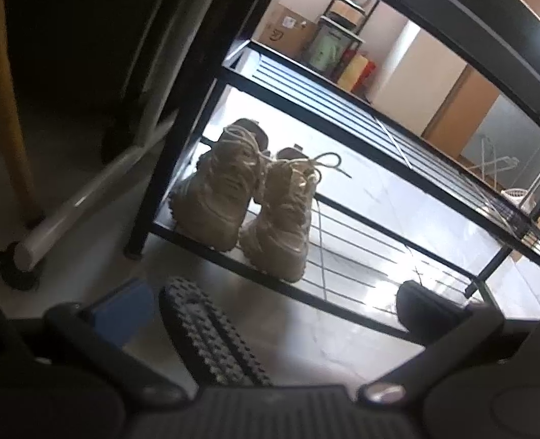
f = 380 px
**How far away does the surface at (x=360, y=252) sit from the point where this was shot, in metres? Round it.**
About 0.74 m.

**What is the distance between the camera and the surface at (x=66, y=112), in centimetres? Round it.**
About 61 cm.

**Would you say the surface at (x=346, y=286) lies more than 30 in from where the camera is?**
No.

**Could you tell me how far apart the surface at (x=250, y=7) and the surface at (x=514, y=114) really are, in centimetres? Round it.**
About 302 cm.

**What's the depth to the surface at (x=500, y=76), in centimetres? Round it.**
About 56 cm.

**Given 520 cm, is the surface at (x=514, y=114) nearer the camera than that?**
Yes.

